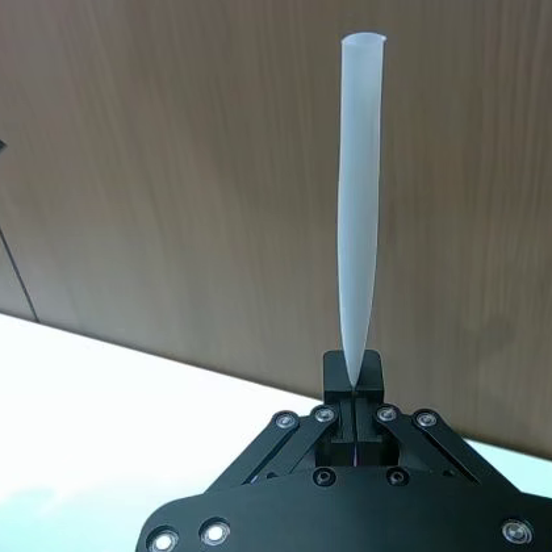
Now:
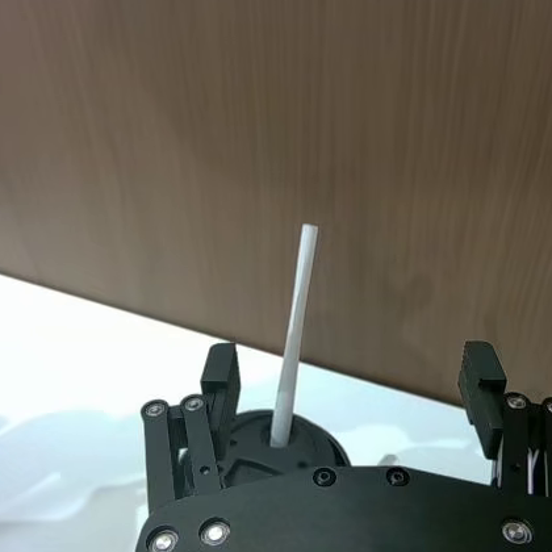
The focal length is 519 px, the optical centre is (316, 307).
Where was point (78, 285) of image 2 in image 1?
[122, 334]
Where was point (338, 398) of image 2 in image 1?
hidden
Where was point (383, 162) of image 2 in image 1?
[450, 190]
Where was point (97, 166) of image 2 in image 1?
[136, 211]
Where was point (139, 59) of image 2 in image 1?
[175, 98]
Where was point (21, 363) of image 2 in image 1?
[68, 422]
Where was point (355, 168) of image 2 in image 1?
[418, 199]
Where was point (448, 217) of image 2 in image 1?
[531, 248]
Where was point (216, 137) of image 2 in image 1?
[260, 174]
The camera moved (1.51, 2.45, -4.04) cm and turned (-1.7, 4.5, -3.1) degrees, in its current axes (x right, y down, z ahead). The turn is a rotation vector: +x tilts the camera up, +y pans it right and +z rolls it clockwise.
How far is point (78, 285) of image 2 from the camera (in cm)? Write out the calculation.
Same point in image 1: (122, 334)
Lens distortion: small
Without the rotation = (122, 334) rotated by (1.7, -4.5, 3.1) degrees = (73, 307)
Parallax in y = 307 − 285 = 22 px
Pixels from centre = 307 − 307 = 0 px
Depth = (focal length × move down − pixels from centre × move ahead) ÷ parallax = (519 × 2.45 − 0 × (-4.04)) ÷ 22 = (1271.55 − 0) ÷ 22 = 1271.55 ÷ 22 = 57.8 cm
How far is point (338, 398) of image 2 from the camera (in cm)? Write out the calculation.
Same point in image 1: hidden, so can't triangulate
Depth by eye ≈ 46.8 cm
